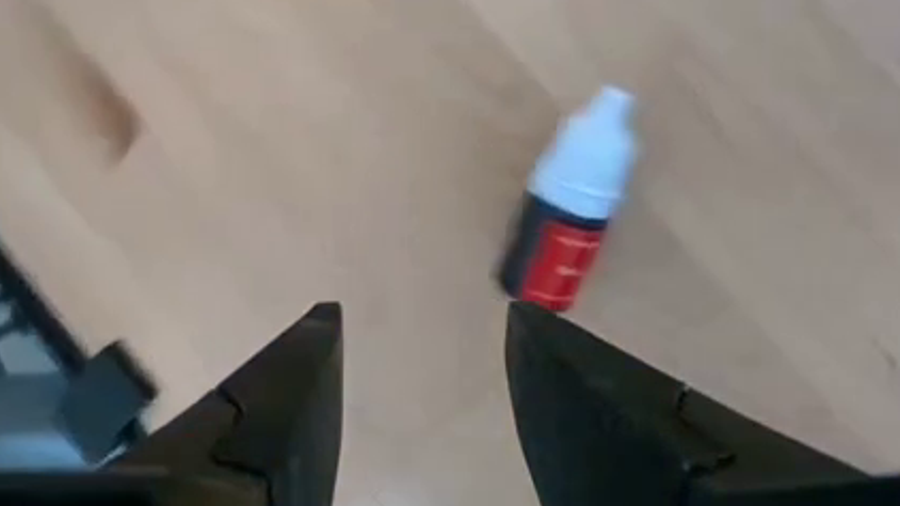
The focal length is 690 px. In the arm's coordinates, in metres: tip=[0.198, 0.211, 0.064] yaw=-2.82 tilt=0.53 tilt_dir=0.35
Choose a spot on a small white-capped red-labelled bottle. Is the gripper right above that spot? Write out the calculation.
Small white-capped red-labelled bottle: pixel (566, 225)
Spot straight below the gripper: (517, 225)
Error right in the picture ~ 0.010 m
Error up in the picture ~ 0.003 m
Picture right, in the arm's axes = (cos(yaw), sin(yaw)) = (cos(-2.82), sin(-2.82)) = (-0.949, -0.316)
Picture up, in the arm's axes = (-sin(yaw), cos(yaw)) = (0.316, -0.949)
Move = error right * picture right + error up * picture up = 0.010 * (-0.949, -0.316) + 0.003 * (0.316, -0.949) = (-0.009, -0.006) m
Target = tip + move = (0.198, 0.211) + (-0.009, -0.006) = (0.189, 0.205) m
Distance to move = sqrt((-0.009)**2 + (-0.006)**2) = 0.011 m
Lined up (within 0.02 m)? 0.011 < 0.02, so yes
